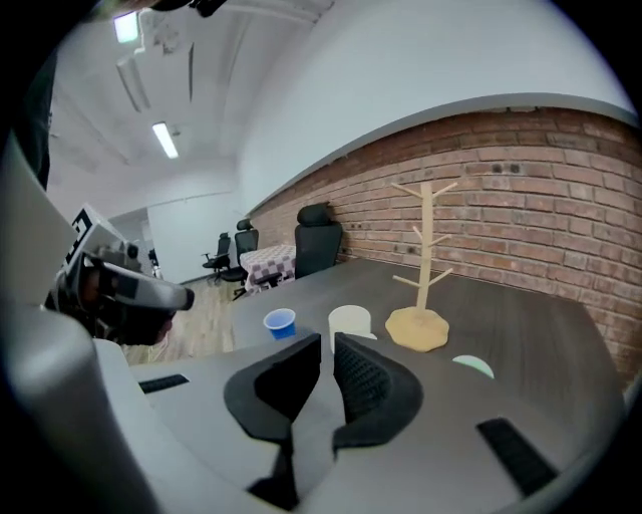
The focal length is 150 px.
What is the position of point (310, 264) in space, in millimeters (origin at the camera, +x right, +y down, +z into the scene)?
(-109, 44, 1185)

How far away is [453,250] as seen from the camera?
0.545 m

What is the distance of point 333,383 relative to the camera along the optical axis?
239mm

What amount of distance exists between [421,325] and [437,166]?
64.7 cm

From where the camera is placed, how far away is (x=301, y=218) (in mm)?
1214

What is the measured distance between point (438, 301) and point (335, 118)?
1.033 metres

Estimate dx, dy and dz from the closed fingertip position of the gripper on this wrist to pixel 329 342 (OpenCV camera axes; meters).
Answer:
(0.019, 0.152, 0.237)

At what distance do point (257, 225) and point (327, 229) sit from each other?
2.656 meters

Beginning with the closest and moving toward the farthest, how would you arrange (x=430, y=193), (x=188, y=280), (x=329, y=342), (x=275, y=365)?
(x=275, y=365)
(x=430, y=193)
(x=329, y=342)
(x=188, y=280)

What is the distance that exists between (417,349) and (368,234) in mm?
735

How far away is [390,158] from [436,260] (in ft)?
1.841

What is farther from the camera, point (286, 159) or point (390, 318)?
point (286, 159)

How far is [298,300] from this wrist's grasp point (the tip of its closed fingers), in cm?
47.3

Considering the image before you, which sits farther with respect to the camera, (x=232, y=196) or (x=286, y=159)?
(x=232, y=196)

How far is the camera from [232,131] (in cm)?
221.5

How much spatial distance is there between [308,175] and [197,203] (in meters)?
3.414

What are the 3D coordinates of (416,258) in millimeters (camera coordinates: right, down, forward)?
(468, -2, 701)

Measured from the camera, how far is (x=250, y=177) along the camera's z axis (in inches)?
92.08

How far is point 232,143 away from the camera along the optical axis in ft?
8.859

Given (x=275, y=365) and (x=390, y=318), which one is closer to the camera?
(x=275, y=365)

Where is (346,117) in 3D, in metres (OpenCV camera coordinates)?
(0.119, -0.756, 0.637)

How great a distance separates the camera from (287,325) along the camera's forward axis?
31.6 centimetres

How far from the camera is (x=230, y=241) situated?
326.6 cm

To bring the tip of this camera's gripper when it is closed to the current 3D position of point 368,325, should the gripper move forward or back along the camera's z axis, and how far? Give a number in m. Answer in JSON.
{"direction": "forward", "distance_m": 0.169}

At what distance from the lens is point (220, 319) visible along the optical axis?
5.528 feet

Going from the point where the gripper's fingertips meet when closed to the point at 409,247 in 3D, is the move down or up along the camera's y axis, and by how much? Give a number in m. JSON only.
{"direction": "up", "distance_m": 0.112}

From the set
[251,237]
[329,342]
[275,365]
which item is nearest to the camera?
[275,365]
